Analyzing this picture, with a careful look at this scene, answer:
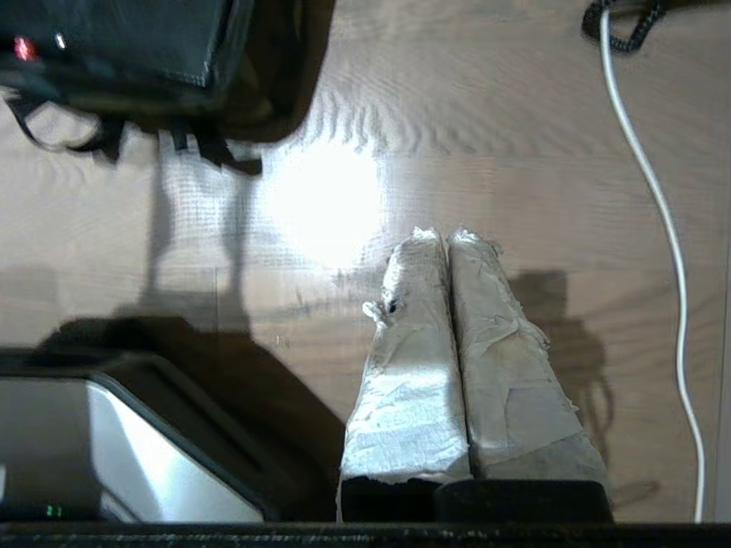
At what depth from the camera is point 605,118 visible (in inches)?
21.13

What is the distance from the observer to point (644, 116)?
1.744ft

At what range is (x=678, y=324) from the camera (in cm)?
54.6

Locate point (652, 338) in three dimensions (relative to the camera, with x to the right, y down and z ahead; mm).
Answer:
(337, 75, 550)

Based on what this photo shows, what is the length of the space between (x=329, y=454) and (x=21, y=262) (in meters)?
0.434

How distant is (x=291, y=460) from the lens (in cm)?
53.5

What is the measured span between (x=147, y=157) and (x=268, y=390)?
1.008ft

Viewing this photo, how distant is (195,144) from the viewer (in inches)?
23.03

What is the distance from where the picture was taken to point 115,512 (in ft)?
1.385

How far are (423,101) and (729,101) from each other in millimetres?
343

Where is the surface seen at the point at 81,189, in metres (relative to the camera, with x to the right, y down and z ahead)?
(-0.331, -0.098, 0.603)

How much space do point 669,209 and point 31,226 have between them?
0.745m

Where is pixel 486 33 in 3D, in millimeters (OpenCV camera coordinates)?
(137, -270, 545)

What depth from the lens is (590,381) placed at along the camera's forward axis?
561mm

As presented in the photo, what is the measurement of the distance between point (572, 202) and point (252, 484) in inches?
17.36

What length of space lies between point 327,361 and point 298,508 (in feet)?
0.545

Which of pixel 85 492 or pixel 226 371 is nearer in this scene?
pixel 85 492

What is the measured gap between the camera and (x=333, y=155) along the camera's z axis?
57.1 centimetres

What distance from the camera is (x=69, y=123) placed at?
59.9cm

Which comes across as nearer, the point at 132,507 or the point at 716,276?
the point at 132,507

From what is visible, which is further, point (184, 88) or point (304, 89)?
point (304, 89)
